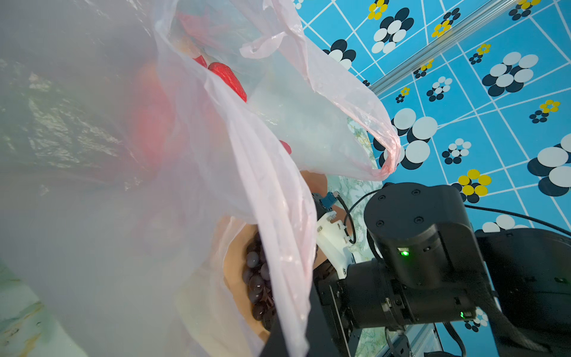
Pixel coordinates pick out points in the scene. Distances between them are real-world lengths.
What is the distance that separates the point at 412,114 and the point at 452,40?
0.802 feet

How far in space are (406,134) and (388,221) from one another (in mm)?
686

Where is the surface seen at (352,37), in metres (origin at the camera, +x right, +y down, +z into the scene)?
(0.170, -0.374, 0.625)

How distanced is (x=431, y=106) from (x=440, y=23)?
0.782ft

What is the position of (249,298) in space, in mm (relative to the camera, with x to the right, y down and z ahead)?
(-60, 151, 243)

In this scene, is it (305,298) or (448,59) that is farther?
(448,59)

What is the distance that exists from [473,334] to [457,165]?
45.1 centimetres

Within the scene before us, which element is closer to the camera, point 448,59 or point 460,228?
point 460,228

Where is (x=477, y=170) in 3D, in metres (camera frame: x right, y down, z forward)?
(0.534, 0.014, 0.595)

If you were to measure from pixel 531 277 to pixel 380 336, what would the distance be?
0.388m

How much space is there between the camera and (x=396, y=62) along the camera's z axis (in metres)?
0.742

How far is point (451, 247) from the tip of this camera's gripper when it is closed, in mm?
120

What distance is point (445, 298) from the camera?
164 millimetres

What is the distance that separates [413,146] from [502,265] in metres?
0.631

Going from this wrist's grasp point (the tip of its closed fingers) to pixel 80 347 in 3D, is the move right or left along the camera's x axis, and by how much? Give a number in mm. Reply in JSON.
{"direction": "left", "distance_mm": 172}

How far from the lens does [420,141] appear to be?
0.704 m

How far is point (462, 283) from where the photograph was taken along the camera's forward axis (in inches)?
5.94

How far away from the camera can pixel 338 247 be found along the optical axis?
0.763 ft

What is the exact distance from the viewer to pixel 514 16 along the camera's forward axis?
576 mm

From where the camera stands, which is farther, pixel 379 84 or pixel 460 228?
pixel 379 84

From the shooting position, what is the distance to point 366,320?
0.195 metres

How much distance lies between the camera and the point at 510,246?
159 millimetres

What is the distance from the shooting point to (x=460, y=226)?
133 mm

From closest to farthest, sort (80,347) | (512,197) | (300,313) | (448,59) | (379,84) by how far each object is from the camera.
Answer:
(300,313), (80,347), (512,197), (448,59), (379,84)

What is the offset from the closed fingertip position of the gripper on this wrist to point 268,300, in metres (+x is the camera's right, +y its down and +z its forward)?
(-0.036, 0.107, 0.155)

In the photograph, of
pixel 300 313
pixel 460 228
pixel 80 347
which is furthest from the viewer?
pixel 80 347

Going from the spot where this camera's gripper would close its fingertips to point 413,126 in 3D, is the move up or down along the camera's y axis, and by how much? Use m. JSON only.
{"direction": "up", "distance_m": 0.183}
